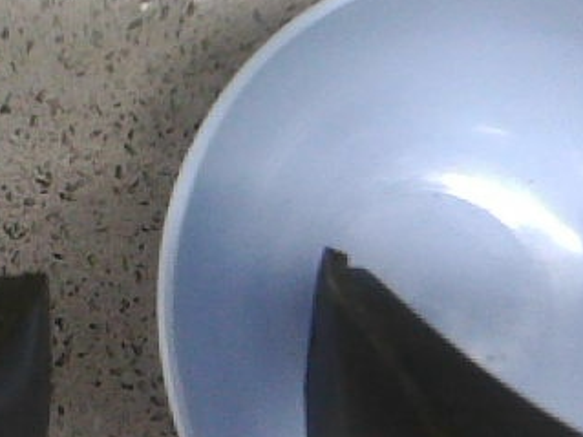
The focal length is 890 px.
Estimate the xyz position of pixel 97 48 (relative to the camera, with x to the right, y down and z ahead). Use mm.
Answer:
(-48, -43, 219)

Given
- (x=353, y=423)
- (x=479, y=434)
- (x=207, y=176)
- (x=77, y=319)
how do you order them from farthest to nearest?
(x=77, y=319)
(x=207, y=176)
(x=353, y=423)
(x=479, y=434)

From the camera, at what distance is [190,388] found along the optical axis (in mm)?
162

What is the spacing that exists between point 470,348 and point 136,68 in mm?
106

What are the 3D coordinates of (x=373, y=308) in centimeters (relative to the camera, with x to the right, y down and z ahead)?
(0.9, 1.0, 10.8)

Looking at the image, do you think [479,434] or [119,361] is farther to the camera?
[119,361]

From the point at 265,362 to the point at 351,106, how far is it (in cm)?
6.0

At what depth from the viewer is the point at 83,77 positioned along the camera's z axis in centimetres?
21.8

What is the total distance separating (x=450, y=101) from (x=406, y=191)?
24 millimetres

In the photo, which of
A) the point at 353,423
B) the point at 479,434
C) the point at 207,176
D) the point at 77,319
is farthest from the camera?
the point at 77,319

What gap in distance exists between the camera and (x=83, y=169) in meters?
0.215

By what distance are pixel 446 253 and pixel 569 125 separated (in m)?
0.041

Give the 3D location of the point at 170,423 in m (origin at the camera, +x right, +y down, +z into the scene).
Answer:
(-0.028, 0.047, 0.212)

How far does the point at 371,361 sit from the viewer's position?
0.101 metres

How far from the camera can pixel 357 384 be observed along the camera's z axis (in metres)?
0.105

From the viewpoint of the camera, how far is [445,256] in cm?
22.5

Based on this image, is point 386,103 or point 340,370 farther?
point 386,103

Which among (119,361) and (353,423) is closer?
(353,423)

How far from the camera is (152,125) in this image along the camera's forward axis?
219 millimetres

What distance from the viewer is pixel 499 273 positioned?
22.7 cm

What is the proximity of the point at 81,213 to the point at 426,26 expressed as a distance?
3.59 inches

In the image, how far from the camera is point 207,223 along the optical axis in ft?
0.585
